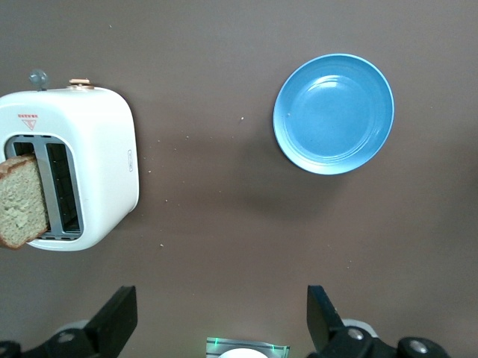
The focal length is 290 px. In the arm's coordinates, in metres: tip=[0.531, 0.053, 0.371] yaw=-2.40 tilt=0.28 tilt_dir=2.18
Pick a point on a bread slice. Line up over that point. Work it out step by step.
Bread slice: at (24, 216)
Where the gripper would land: (243, 141)
Gap right in the image ≈ -0.274 m
Gap up in the image ≈ -0.049 m
Image right, in the arm's axes = (cos(yaw), sin(yaw)) = (cos(-2.40), sin(-2.40)) = (-0.737, -0.675)
Image up, in the arm's axes = (-sin(yaw), cos(yaw)) = (0.675, -0.737)
Move = gap right × image right + gap up × image up = -0.274 × (-0.737, -0.675) + (-0.049) × (0.675, -0.737) = (0.169, 0.221) m
Target = tip + move = (0.531, 0.053) + (0.169, 0.221) = (0.700, 0.274) m
Length of the move = √(0.169² + 0.221²) = 0.278 m
Already lined up (within 0.02 m)? 0.278 ≥ 0.02, so no
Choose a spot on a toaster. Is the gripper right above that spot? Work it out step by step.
Toaster: at (77, 127)
Where the gripper would land: (243, 141)
Gap right in the image ≈ -0.201 m
Gap up in the image ≈ 0.057 m
Image right, in the arm's axes = (cos(yaw), sin(yaw)) = (cos(-2.40), sin(-2.40)) = (-0.737, -0.675)
Image up, in the arm's axes = (-sin(yaw), cos(yaw)) = (0.675, -0.737)
Move = gap right × image right + gap up × image up = -0.201 × (-0.737, -0.675) + 0.057 × (0.675, -0.737) = (0.187, 0.094) m
Target = tip + move = (0.531, 0.053) + (0.187, 0.094) = (0.718, 0.147) m
Length of the move = √(0.187² + 0.094²) = 0.209 m
Lined up (within 0.02 m)? 0.209 ≥ 0.02, so no
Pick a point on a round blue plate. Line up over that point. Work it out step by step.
Round blue plate: at (334, 107)
Where the gripper would land: (243, 141)
Gap right in the image ≈ 0.155 m
Gap up in the image ≈ 0.059 m
Image right, in the arm's axes = (cos(yaw), sin(yaw)) = (cos(-2.40), sin(-2.40)) = (-0.737, -0.675)
Image up, in the arm's axes = (-sin(yaw), cos(yaw)) = (0.675, -0.737)
Move = gap right × image right + gap up × image up = 0.155 × (-0.737, -0.675) + 0.059 × (0.675, -0.737) = (-0.074, -0.148) m
Target = tip + move = (0.531, 0.053) + (-0.074, -0.148) = (0.457, -0.095) m
Length of the move = √((-0.074)² + (-0.148)²) = 0.165 m
Already lined up (within 0.02 m)? 0.165 ≥ 0.02, so no
